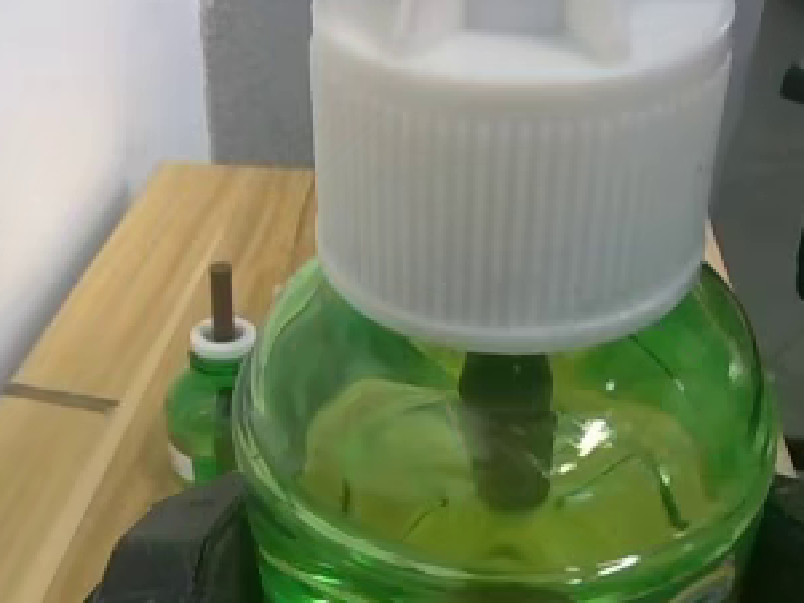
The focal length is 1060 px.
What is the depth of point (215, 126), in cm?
78.7
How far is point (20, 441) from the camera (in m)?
0.379
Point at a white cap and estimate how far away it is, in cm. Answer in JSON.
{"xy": [524, 9], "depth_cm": 6.1}
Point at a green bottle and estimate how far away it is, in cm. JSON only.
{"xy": [506, 425], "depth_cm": 7.2}
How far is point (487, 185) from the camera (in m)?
0.062
